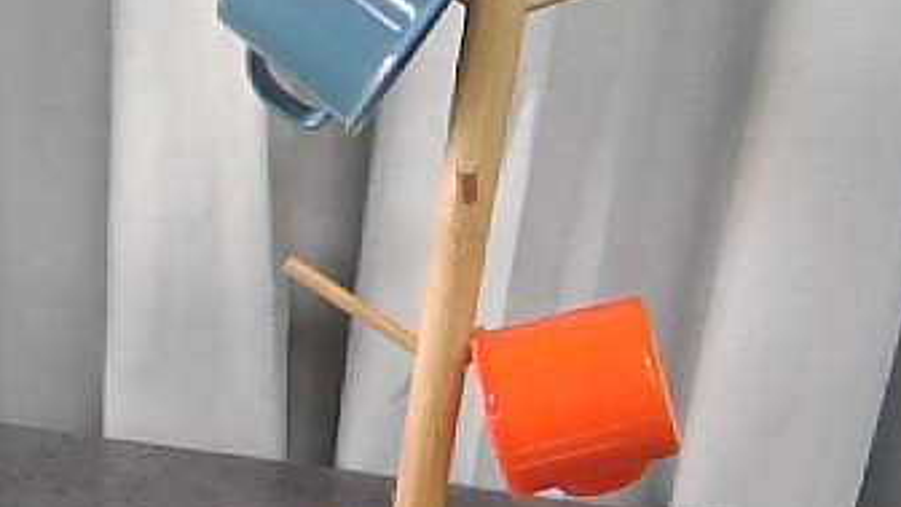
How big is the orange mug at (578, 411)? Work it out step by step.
Physical size: about 7.2 cm
Endpoints: (556, 314), (598, 492)
Size in pixels = sqrt((598 - 556)^2 + (492 - 314)^2) = 183 px
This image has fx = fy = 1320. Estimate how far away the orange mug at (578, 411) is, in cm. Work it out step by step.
Distance = focal length * physical size / size in pixels = 1320 * 7.2 / 183 = 51.9 cm
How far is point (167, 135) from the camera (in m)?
0.655
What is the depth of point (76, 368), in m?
0.735
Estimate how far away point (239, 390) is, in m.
0.708
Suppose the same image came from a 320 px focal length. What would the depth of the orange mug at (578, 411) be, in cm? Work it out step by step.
Distance = focal length * physical size / size in pixels = 320 * 7.2 / 183 = 12.6 cm
